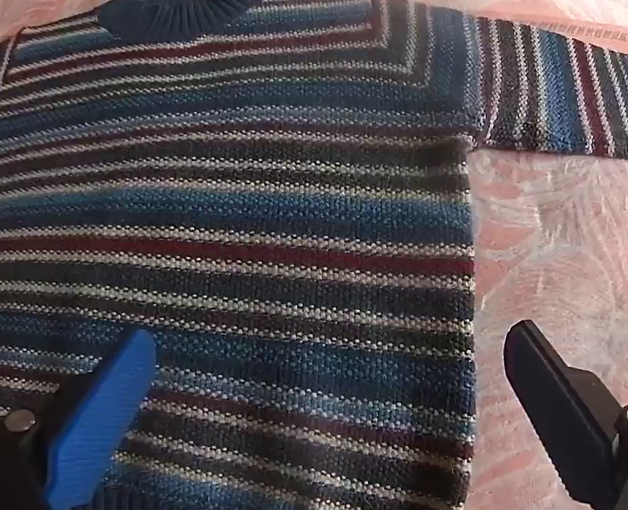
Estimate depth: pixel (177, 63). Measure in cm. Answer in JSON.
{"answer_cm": 37.0}
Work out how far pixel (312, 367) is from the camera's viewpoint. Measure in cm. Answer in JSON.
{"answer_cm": 27.0}
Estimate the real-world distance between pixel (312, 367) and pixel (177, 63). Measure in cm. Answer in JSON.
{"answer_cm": 29.4}
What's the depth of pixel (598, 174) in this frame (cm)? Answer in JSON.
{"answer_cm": 31.7}
